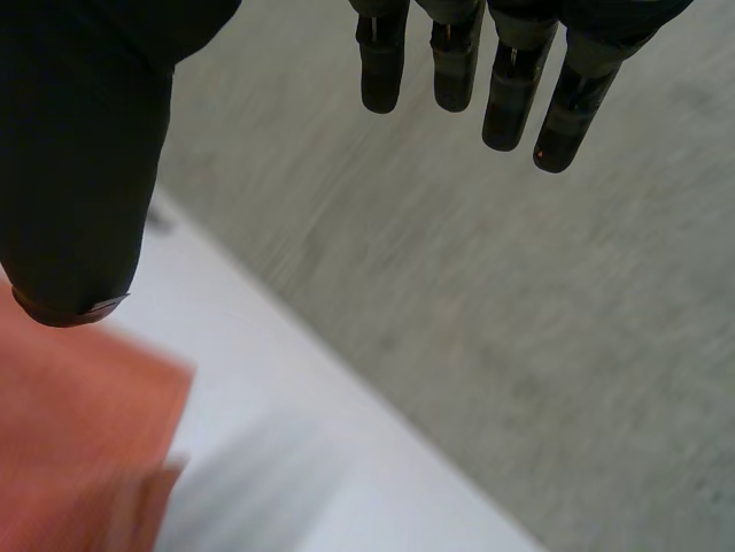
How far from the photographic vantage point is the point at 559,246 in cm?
59.4

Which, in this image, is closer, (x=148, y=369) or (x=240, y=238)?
(x=148, y=369)

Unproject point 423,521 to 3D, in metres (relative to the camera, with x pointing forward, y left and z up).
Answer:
(0.488, -0.065, -0.270)

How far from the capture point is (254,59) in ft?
2.352

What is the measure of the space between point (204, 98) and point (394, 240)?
15.86 inches

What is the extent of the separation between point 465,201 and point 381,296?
0.593 ft

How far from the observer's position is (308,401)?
1.764 feet

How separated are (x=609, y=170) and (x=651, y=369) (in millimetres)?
258

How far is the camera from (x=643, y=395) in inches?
22.49

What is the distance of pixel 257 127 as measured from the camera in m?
0.721

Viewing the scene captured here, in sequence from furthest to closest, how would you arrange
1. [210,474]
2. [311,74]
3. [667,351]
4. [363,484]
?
[311,74] → [667,351] → [363,484] → [210,474]

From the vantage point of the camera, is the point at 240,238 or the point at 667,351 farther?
the point at 240,238

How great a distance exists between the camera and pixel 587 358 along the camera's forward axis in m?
0.590

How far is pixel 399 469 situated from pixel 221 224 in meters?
0.470

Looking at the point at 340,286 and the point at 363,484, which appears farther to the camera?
the point at 340,286

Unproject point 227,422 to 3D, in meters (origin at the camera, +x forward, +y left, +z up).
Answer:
(0.419, 0.126, -0.140)

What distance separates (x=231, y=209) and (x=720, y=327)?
700mm

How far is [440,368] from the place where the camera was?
65.0 cm

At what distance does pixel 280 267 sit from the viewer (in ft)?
2.365

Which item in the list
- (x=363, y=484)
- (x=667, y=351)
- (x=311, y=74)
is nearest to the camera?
(x=363, y=484)

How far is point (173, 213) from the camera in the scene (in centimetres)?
74.2

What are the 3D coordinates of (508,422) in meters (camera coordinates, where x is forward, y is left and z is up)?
(0.625, -0.200, -0.208)

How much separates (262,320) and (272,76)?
38.2 cm
